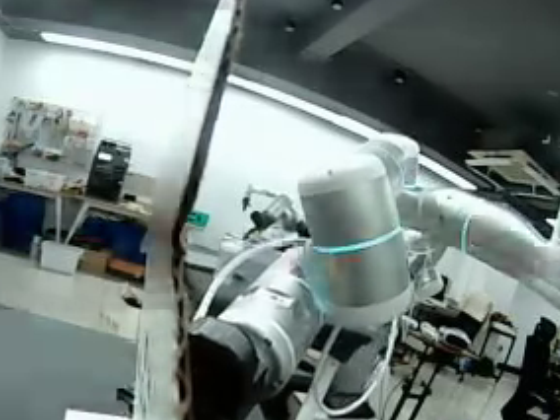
Tell me how far into the scene the point at (365, 113) sits, measured from the camera.
around 5.14 meters

Quick one: depth of the point at (127, 99)?
around 4.72 meters

Along the viewing direction, how far away is the point at (474, 68)?
around 4.00 meters

closer to camera: the point at (296, 83) or the point at (456, 42)?
the point at (456, 42)

Estimate depth: the point at (288, 373).
around 0.38 meters

